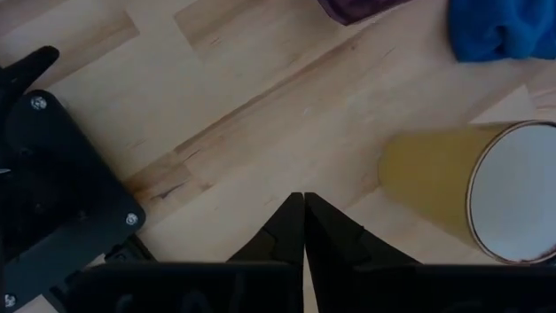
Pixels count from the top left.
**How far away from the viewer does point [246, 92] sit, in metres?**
0.254 m.

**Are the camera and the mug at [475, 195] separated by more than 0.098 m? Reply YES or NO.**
YES.

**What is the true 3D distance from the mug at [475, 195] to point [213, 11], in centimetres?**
23.8 cm.

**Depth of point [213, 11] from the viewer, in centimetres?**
24.1 cm.

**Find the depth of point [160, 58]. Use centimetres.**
23.7 cm.

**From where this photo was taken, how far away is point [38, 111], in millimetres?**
203 mm.

